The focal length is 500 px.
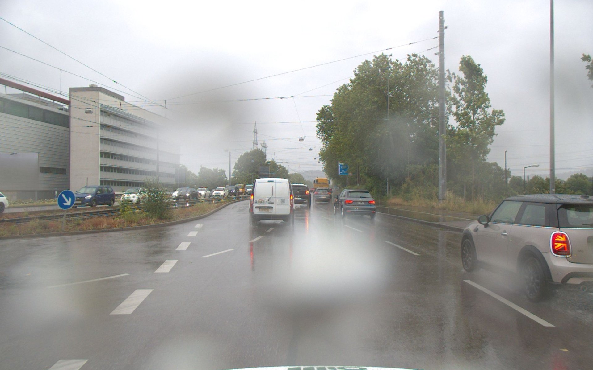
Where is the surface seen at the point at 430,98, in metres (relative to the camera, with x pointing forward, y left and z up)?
(48.30, -12.50, 7.72)

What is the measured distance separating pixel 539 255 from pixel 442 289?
58.4 inches

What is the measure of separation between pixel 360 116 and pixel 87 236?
35497mm

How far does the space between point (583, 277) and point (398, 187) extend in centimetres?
3819

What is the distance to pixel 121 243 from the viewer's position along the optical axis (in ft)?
52.4

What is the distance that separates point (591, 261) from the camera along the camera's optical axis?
602cm

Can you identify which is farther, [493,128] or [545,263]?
[493,128]

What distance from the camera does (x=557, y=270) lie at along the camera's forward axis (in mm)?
6250

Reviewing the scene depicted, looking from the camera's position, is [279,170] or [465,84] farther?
[465,84]

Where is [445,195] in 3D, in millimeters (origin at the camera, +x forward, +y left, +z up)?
(32464, -9379, -859)

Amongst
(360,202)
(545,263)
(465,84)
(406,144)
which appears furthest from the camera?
(406,144)

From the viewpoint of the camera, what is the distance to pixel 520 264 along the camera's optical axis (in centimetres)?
734

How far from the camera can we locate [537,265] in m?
6.85

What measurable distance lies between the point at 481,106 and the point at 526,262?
21.9 metres

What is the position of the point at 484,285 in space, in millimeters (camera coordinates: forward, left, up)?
(7838, -2874, -1551)

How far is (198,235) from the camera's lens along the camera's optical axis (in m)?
15.0

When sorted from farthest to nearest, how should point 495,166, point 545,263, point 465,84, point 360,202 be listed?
point 495,166, point 465,84, point 360,202, point 545,263

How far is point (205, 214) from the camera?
2277cm

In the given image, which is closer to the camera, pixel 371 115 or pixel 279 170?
pixel 279 170

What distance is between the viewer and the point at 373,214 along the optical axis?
2438cm

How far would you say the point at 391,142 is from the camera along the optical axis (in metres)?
43.2

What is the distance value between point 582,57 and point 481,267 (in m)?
11.3

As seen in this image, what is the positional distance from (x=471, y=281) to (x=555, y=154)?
45.8ft
